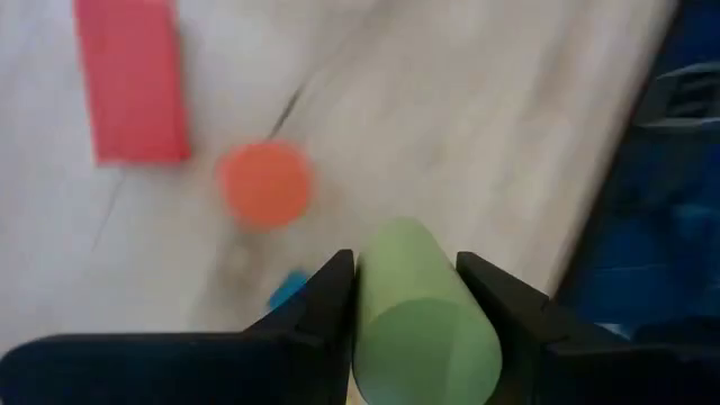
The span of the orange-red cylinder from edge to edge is 3.0 centimeters.
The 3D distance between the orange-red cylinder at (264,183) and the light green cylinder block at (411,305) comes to 7.3 centimeters.
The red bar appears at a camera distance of 12.8 centimeters.
